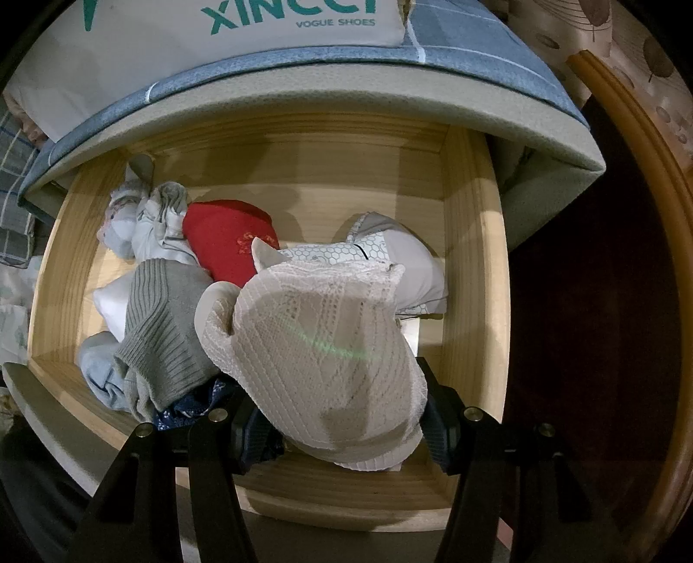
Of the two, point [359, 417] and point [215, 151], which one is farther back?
Point [215, 151].
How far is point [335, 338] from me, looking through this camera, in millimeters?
74 mm.
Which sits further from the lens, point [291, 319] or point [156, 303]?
Point [156, 303].
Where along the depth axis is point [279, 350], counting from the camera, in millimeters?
73 mm.
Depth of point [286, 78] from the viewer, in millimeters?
75 mm.
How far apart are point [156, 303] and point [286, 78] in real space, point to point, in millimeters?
128 mm.
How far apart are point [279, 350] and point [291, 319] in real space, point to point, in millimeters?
10 mm.
